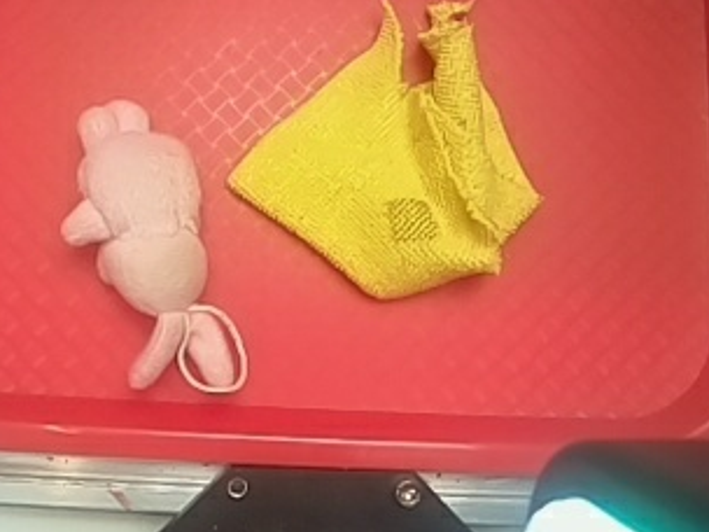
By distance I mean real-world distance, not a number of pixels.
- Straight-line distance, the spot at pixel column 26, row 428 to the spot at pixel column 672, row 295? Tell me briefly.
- It's about 0.256 m.
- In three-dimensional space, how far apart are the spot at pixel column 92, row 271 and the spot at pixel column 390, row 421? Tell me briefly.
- About 0.128 m apart.
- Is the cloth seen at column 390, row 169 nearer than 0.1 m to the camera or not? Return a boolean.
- false
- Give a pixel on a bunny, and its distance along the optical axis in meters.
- column 141, row 222, 0.273 m
